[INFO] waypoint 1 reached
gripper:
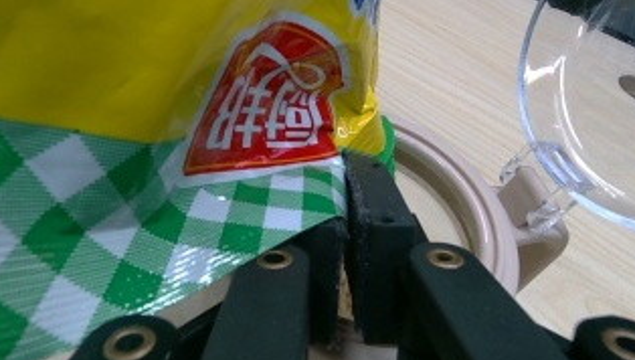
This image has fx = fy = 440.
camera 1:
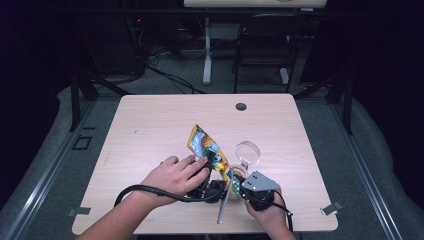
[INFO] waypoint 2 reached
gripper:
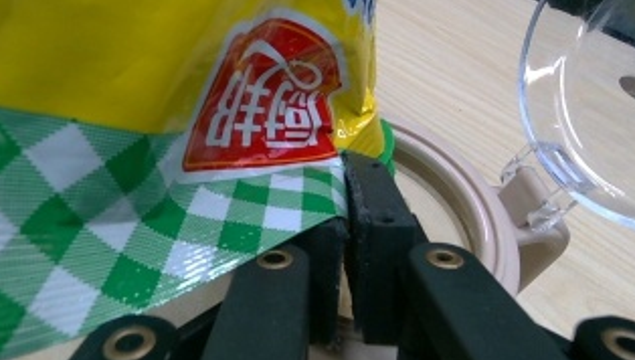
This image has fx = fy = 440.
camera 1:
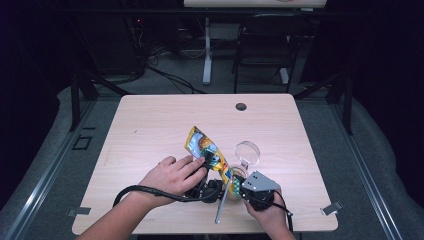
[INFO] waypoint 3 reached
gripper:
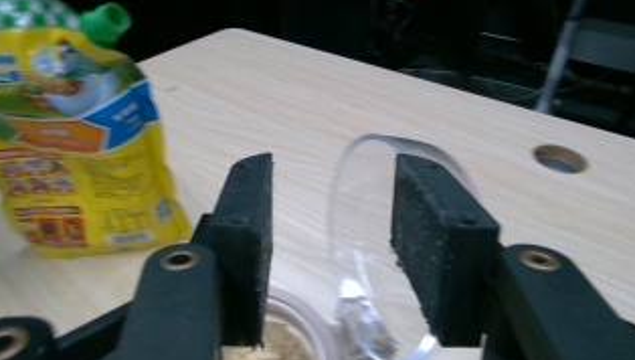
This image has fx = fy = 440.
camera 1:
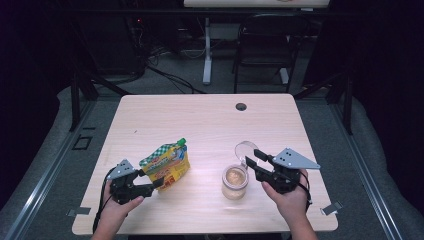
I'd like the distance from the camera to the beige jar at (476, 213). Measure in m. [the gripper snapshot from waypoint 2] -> About 0.121 m from the camera.
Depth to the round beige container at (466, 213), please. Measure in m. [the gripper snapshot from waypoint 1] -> It's roughly 0.122 m from the lens.
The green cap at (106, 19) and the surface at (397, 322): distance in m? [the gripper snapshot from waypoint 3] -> 0.216 m
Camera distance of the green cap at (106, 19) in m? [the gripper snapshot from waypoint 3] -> 0.235 m from the camera.
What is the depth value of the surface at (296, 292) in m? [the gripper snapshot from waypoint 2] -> It's about 0.063 m away.
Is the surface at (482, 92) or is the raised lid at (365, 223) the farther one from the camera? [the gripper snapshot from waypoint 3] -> That's the surface at (482, 92).
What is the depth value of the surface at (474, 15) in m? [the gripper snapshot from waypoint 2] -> I'd estimate 0.425 m.
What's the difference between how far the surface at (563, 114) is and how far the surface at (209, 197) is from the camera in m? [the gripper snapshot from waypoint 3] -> Looks like 1.183 m.
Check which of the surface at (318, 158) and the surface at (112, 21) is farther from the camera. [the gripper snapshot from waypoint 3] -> Farther: the surface at (318, 158)
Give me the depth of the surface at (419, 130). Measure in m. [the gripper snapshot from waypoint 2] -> The camera is 0.137 m from the surface at (419, 130).
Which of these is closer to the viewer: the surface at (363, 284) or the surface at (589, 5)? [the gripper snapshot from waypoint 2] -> The surface at (363, 284), by the look of it.
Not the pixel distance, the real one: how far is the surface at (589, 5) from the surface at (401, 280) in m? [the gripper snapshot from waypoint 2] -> Roughly 0.097 m.
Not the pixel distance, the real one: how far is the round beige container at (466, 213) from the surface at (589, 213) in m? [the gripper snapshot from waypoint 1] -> About 0.191 m apart.
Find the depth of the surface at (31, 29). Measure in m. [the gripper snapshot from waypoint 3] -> It's 0.236 m away.
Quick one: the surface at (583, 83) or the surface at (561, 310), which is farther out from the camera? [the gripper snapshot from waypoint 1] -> The surface at (561, 310) lies farther out.
